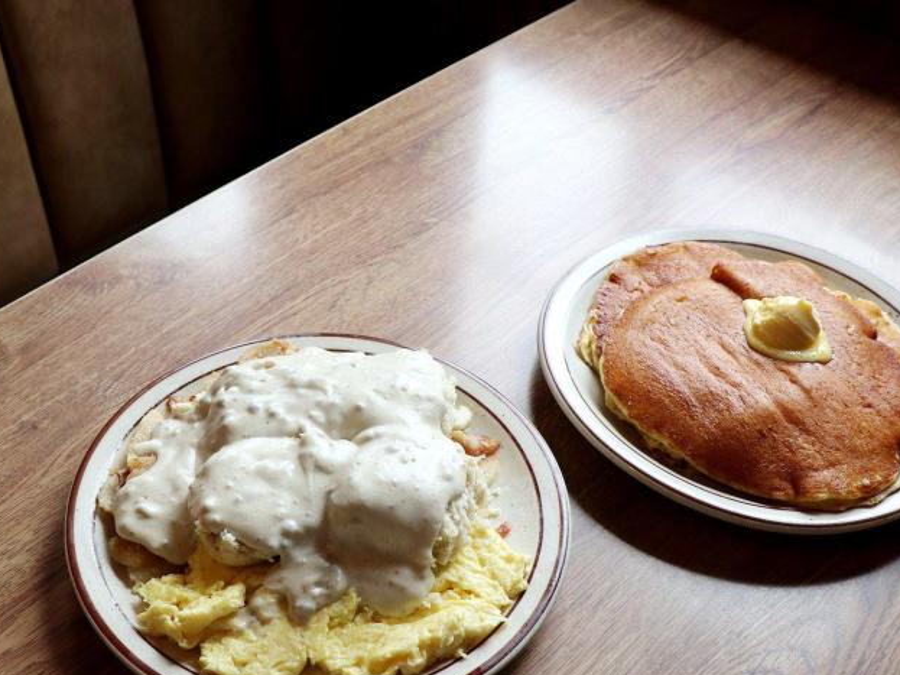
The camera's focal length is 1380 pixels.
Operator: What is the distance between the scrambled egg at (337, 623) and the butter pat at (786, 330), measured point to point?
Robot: 331 millimeters.
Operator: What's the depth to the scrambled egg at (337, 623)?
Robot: 692 millimeters.
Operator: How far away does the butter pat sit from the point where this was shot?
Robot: 820 millimeters.
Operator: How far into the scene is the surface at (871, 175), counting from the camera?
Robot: 1040 millimeters.
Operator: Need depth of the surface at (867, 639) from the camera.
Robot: 736 millimeters.
